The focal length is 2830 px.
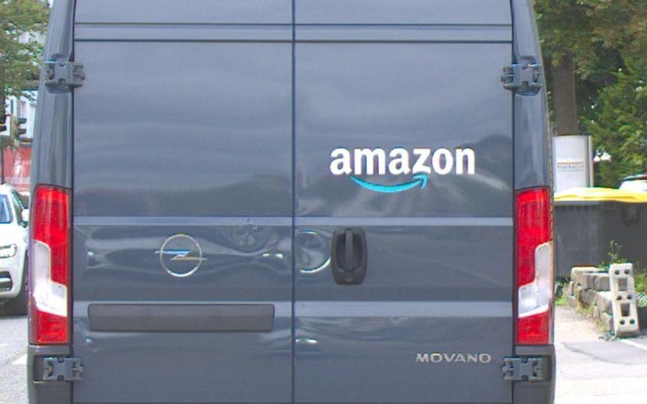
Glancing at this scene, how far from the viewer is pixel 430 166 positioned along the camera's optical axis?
10.5 m

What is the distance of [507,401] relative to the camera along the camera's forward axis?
10479 mm

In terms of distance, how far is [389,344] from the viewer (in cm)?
1043

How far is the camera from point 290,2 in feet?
34.4

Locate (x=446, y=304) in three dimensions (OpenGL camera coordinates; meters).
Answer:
(0.46, -0.38, -10.46)

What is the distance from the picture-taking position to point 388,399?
10.4m

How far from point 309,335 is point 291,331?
0.24 ft

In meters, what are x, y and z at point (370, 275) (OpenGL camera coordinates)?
(0.17, -0.27, -10.40)

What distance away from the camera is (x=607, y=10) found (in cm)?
3923

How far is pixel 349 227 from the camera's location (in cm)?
1046

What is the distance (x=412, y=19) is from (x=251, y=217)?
0.94 meters

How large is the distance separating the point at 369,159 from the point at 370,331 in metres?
0.63

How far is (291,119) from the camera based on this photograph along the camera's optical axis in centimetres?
1041

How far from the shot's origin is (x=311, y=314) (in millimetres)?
10449

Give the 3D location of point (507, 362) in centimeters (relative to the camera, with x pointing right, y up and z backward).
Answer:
(68, -59, -1046)
